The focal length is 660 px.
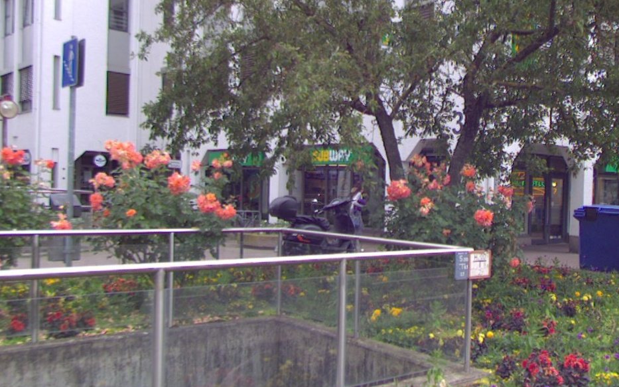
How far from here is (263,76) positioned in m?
7.89

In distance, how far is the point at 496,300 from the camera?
6708mm

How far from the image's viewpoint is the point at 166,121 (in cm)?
1060

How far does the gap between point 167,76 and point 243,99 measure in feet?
3.79

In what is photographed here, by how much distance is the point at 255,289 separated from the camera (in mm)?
7563

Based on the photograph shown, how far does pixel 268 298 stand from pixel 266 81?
244 centimetres

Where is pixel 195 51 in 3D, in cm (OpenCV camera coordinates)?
(-162, -198, 983)

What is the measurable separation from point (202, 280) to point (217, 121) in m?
2.28

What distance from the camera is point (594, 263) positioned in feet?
31.9

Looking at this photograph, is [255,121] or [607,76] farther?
[255,121]

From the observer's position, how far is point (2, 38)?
100 ft

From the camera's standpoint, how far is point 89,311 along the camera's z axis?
251 inches

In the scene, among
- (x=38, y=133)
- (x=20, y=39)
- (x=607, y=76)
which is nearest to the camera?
(x=607, y=76)

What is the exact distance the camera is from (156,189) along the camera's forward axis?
274 inches

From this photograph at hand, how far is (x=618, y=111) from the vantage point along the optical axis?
24.0 feet

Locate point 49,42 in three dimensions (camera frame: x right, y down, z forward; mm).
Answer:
(-9694, -5481, 26208)

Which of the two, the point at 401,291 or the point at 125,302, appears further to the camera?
the point at 401,291

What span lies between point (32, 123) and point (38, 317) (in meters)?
22.0

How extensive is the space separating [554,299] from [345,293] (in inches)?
95.1

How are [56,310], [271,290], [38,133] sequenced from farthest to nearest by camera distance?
[38,133] → [271,290] → [56,310]

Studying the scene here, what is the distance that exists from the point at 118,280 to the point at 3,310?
137 cm

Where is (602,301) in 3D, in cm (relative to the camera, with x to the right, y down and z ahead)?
(330, 117, 708)

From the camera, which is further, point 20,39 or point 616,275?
point 20,39
